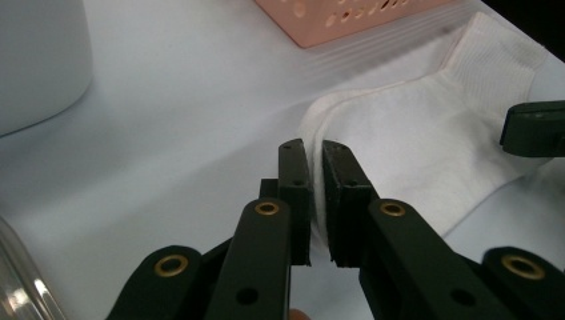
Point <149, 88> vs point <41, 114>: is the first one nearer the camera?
No
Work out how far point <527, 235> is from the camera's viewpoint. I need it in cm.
16.5
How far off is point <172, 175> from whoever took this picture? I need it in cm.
11.9
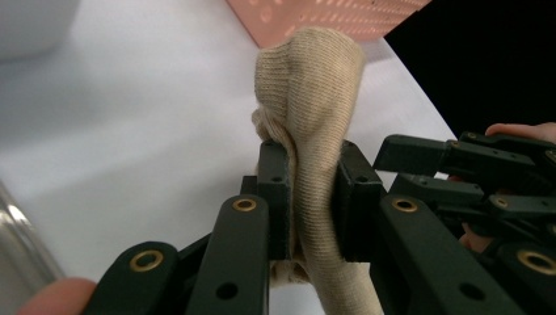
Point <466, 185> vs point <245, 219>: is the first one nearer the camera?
No
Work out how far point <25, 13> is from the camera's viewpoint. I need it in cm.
8.9
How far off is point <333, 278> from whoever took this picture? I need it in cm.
8.5
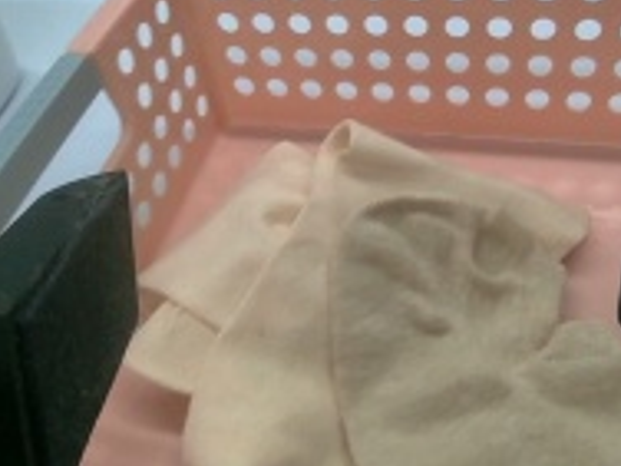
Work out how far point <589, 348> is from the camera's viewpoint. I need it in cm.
20.2
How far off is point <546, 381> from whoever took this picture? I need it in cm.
20.2
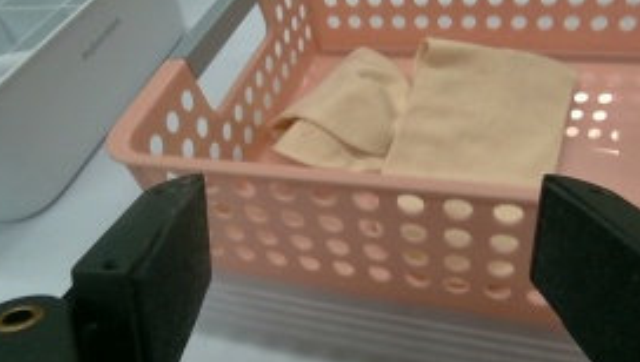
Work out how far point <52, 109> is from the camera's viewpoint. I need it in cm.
28.8
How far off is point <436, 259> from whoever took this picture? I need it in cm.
18.3
